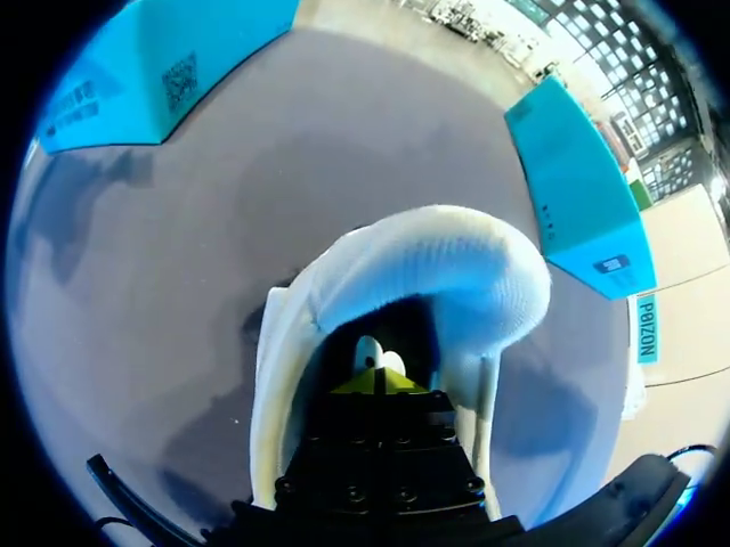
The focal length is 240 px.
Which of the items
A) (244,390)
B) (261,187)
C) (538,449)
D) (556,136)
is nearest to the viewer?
(244,390)

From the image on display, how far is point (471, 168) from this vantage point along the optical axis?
228 millimetres

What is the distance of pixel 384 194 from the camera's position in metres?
0.17

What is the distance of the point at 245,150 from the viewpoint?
0.457ft

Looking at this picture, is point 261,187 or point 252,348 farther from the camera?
point 261,187

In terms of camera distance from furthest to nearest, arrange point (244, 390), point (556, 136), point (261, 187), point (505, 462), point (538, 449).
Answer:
point (556, 136) → point (538, 449) → point (505, 462) → point (261, 187) → point (244, 390)

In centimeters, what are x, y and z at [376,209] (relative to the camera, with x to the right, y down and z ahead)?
(-0.3, -5.1, 16.8)

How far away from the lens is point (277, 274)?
0.13 m

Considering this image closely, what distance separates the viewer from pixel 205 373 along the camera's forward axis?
0.336 feet

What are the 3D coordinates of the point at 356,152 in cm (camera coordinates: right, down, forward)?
(-2.0, -10.4, 17.5)

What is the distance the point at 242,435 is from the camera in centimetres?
10.1

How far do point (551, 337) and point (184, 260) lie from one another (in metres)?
0.34

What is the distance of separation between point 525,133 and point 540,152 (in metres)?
0.06

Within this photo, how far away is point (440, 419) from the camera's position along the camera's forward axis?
0.225 ft

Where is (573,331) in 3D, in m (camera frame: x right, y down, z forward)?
(0.265, 0.070, 0.247)

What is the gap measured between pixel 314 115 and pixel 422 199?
12.3cm

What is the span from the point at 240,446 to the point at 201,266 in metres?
0.11

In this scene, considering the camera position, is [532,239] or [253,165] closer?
[253,165]

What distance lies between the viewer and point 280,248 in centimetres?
13.6

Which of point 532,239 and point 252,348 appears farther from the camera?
point 532,239

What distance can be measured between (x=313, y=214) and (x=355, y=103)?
0.462 feet

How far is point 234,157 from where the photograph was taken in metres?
0.14

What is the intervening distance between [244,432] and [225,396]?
0.03 meters
